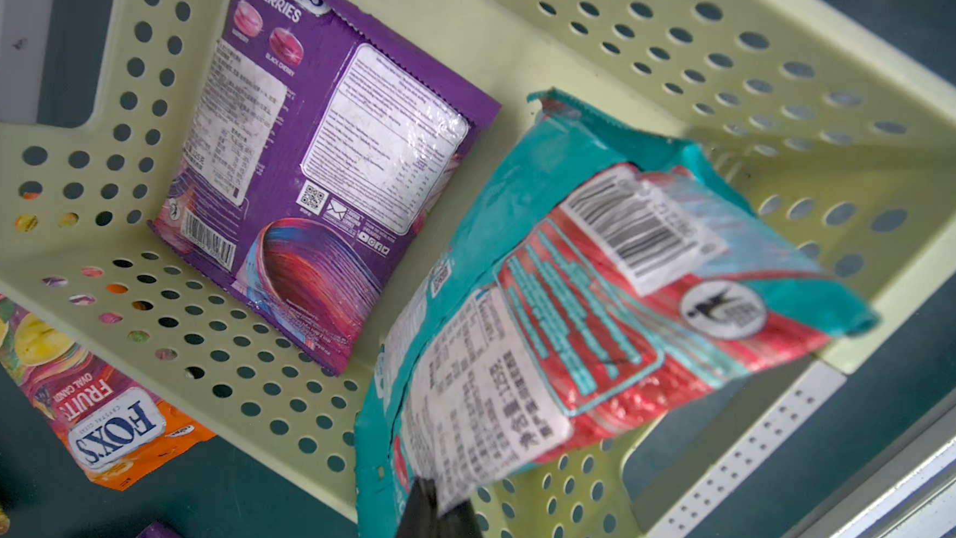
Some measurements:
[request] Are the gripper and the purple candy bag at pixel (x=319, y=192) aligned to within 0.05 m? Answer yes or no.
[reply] No
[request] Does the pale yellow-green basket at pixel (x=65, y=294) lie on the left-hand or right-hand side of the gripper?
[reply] Left
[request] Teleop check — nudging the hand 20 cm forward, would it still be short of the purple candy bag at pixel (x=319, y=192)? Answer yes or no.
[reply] No
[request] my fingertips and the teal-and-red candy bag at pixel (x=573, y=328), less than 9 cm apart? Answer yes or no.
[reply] Yes
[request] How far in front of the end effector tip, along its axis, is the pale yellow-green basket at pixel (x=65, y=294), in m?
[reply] 0.081 m
